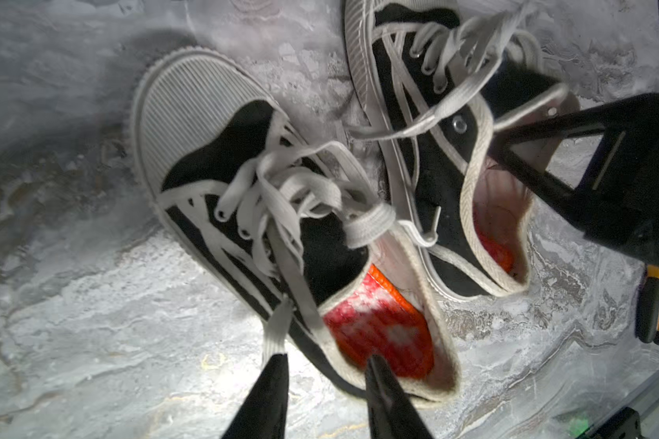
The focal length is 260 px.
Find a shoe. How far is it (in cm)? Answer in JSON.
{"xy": [293, 232], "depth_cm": 11.6}
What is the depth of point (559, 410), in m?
0.308
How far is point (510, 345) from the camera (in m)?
0.276
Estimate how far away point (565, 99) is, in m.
0.167
